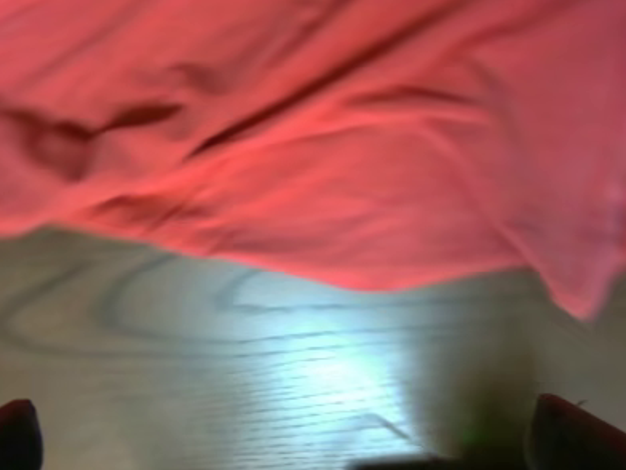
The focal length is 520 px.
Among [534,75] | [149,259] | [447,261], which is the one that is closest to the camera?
[534,75]

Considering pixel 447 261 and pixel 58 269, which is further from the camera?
pixel 58 269

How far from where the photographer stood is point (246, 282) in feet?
1.209

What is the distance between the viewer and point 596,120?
12.72 inches

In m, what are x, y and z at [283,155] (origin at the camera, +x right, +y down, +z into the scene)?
(-0.020, -0.052, 0.344)

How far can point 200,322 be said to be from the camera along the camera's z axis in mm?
379

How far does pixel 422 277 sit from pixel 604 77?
0.160m

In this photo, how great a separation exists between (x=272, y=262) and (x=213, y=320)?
0.212ft

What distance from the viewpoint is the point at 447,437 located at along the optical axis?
0.379 m

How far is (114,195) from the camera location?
35.9 cm

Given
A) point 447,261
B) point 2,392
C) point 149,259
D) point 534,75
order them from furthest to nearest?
point 2,392 > point 149,259 > point 447,261 > point 534,75

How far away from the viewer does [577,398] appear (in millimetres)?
364

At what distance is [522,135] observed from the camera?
0.329 meters

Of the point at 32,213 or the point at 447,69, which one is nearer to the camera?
the point at 447,69

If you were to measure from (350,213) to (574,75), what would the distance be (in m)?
0.155

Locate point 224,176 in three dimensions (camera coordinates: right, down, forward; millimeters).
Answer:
(-61, -40, 351)

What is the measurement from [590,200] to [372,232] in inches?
5.32

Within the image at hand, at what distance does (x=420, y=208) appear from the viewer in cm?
34.4

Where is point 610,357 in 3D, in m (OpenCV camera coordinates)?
(0.198, 0.082, 0.355)

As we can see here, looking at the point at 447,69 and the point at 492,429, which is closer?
the point at 447,69

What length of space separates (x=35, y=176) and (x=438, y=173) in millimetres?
280

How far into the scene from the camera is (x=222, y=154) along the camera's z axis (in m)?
0.346

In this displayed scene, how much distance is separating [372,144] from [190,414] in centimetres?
24.7
